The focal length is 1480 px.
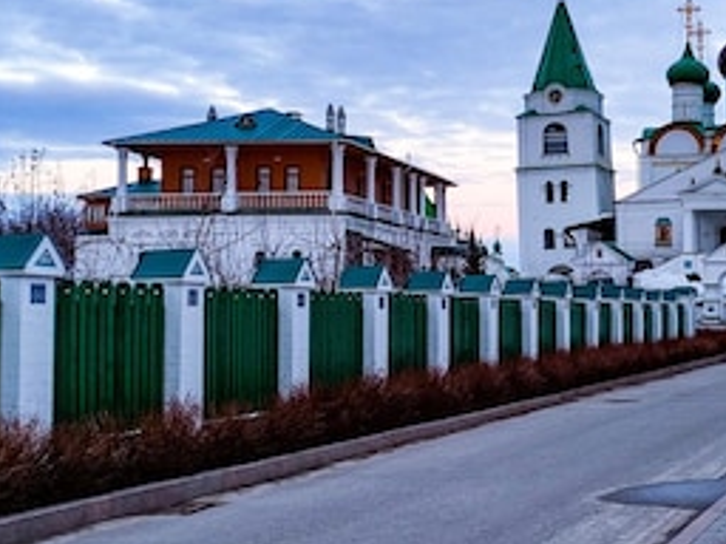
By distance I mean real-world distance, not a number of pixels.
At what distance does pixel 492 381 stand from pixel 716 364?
60.5ft

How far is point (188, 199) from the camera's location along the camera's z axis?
50.0 metres

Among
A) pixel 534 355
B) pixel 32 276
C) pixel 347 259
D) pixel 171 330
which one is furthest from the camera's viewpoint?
pixel 347 259

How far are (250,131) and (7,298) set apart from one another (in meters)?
38.8

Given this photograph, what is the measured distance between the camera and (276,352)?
54.8 ft

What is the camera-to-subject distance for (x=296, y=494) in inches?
496

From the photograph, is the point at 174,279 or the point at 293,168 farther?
the point at 293,168

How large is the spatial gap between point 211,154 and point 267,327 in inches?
1438

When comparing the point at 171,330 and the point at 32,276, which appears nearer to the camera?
the point at 32,276

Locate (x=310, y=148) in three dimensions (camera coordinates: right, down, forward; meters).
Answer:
(-1.78, -4.26, 51.39)

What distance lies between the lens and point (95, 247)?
44799 mm

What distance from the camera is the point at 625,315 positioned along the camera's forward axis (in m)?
36.0

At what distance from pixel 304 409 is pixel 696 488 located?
4.16 meters

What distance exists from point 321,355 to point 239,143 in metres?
32.1

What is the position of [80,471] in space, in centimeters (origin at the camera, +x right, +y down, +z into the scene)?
(-203, 145, 1124)

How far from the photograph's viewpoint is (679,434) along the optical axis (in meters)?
17.8

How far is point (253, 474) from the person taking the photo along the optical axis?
1336 cm

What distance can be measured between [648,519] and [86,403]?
5013mm

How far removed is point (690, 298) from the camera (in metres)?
44.8

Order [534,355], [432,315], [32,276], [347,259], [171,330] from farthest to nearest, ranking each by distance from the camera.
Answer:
[347,259], [534,355], [432,315], [171,330], [32,276]

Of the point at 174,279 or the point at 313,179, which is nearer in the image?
the point at 174,279

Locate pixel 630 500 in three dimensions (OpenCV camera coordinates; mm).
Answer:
(2182, 1861, 12039)

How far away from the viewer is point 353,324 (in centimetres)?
1898
